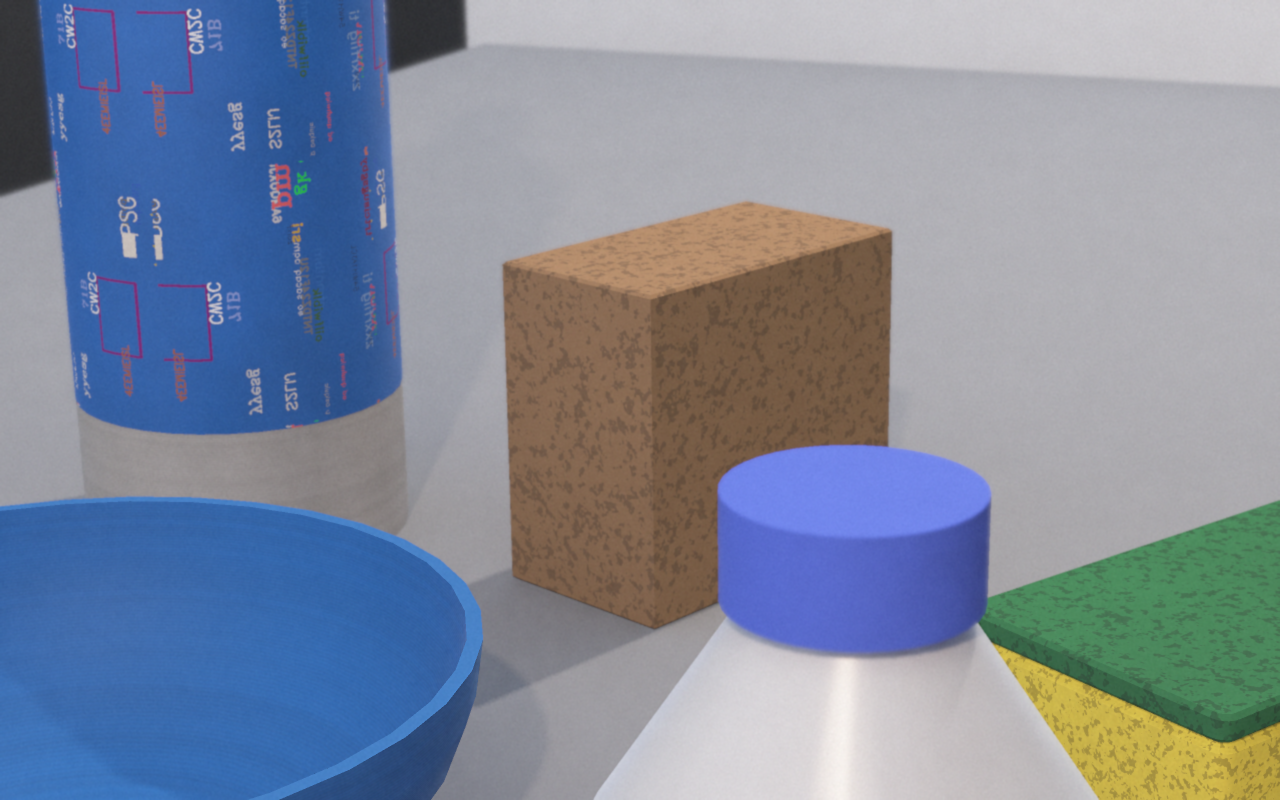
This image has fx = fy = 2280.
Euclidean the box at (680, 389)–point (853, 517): 304 millimeters.
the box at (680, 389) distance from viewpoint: 546 millimeters.
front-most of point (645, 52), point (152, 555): Point (152, 555).
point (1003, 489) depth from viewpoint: 651 millimeters.
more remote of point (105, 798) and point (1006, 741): Point (105, 798).
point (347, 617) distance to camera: 475 millimeters.
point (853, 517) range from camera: 243 millimeters.
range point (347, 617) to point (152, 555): 49 millimeters.
